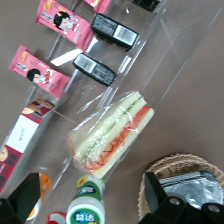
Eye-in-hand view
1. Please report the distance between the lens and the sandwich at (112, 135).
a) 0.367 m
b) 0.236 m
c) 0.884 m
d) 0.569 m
b)
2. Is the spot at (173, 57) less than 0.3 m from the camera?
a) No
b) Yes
a)
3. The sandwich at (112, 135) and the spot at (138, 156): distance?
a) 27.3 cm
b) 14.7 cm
a)
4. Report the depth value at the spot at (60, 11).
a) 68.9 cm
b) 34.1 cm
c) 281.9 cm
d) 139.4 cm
b)
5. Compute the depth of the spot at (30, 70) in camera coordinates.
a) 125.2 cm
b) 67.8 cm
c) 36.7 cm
c)
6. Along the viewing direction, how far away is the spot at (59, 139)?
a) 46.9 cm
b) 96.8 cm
a)
